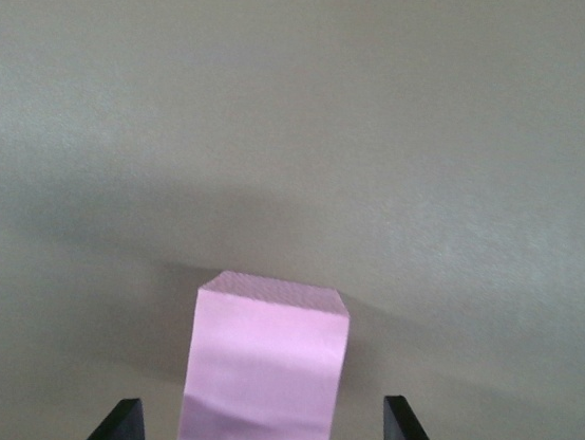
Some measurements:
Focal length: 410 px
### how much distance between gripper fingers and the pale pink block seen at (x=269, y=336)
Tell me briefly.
About 0.030 meters.

